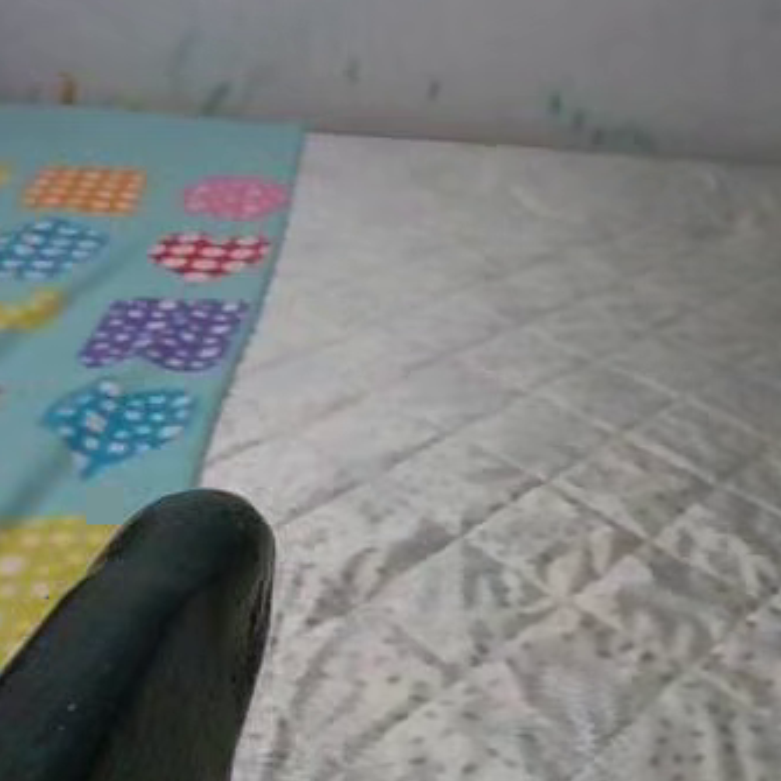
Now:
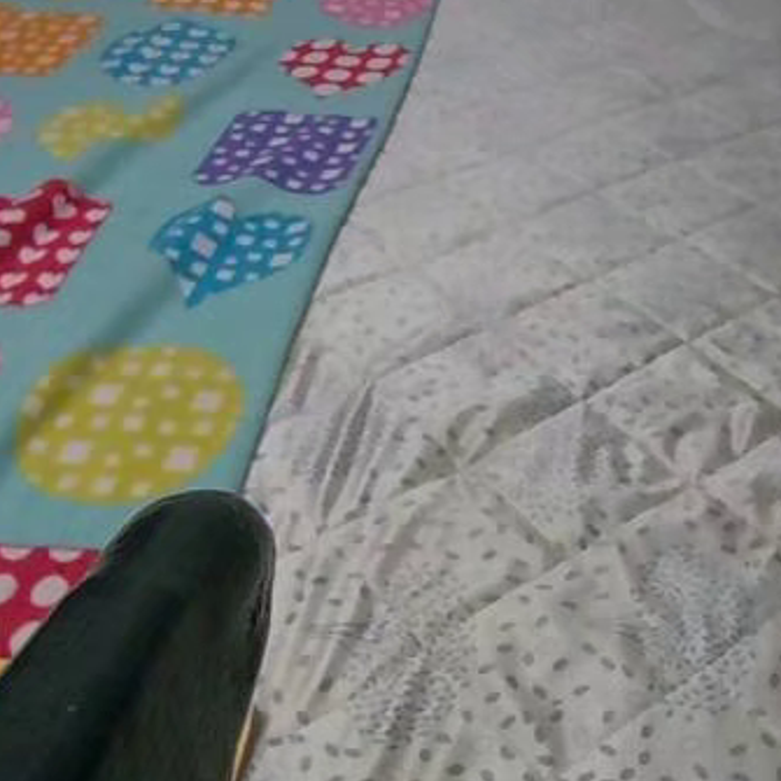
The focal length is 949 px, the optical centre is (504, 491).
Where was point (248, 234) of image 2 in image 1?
[136, 409]
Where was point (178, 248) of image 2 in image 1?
[69, 425]
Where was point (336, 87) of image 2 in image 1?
[205, 275]
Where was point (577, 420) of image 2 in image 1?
[457, 555]
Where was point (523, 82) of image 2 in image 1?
[375, 265]
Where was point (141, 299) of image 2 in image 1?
[37, 474]
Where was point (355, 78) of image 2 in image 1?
[222, 266]
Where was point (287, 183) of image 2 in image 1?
[169, 361]
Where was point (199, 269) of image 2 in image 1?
[91, 444]
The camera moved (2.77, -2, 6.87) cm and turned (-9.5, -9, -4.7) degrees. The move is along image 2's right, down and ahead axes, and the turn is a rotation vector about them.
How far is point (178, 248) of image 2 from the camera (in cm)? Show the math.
Match in image 1: (69, 425)
Lens distortion: small
With the camera's turn undone = (69, 425) rotated by (9.5, 9, 4.7) degrees = (242, 243)
Shift in x = 242 - 178 = 64 px
Pixels from centre = 242 - 504 = -262 px
Depth = (focal length · move right - pixels from centre · move ahead) / shift = (949 · 2.77 - (-262) · 6.87) / 64 = (2628.73 - (-1799.94)) / 64 = 4428.67 / 64 = 69.2 cm
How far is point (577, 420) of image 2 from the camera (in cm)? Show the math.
Match in image 1: (457, 555)
Lens distortion: small
With the camera's turn undone = (457, 555) rotated by (9.5, 9, 4.7) degrees = (608, 399)
Shift in x = 608 - 577 = 31 px
Pixels from centre = 608 - 504 = 104 px
Depth = (focal length · move right - pixels from centre · move ahead) / shift = (949 · 2.77 - 104 · 6.87) / 31 = (2628.73 - 714.48) / 31 = 1914.25 / 31 = 61.8 cm
